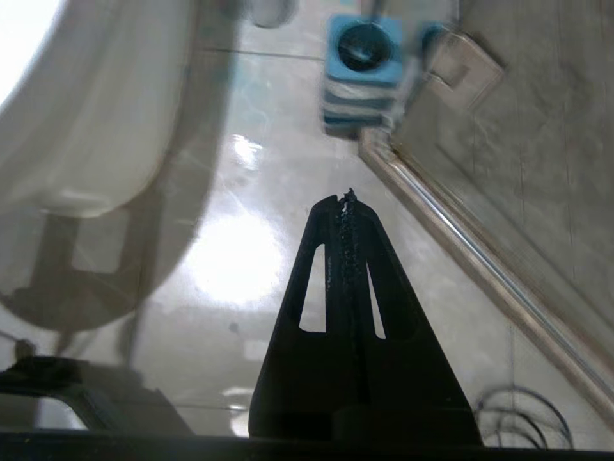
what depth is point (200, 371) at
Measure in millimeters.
Roughly 627mm.
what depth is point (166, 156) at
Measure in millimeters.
Roughly 690mm.
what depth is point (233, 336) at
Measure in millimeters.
Roughly 643mm.
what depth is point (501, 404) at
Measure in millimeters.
Roughly 643mm.
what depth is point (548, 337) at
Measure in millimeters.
Roughly 624mm.
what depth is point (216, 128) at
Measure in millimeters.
Roughly 708mm.
